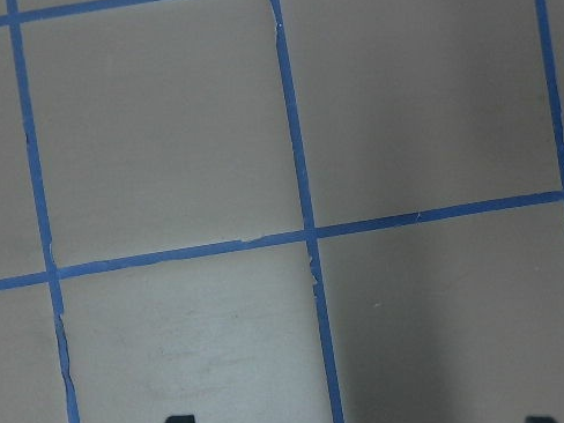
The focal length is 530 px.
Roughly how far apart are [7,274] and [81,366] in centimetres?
11.0

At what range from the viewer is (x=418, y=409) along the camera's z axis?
0.484 metres

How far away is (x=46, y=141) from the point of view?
51.4 cm

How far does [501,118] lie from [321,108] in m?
0.168

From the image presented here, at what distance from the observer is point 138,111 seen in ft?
1.674

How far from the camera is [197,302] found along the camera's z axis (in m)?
0.500

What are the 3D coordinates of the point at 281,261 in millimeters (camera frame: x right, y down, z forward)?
(0, 47, 497)

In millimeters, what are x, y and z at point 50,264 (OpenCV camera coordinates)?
(-215, 49, 510)

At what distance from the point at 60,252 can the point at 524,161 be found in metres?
0.440

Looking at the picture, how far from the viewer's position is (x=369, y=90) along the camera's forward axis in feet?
1.638

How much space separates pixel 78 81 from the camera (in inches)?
20.26

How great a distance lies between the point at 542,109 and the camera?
1.605ft

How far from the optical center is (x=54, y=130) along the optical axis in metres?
0.514

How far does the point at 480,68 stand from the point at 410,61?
6.5 centimetres

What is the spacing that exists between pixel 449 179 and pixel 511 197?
61mm

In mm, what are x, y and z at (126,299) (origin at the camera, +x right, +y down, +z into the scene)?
(-144, 82, 504)

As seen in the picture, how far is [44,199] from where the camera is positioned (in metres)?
0.512

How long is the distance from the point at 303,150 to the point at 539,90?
22.7 centimetres
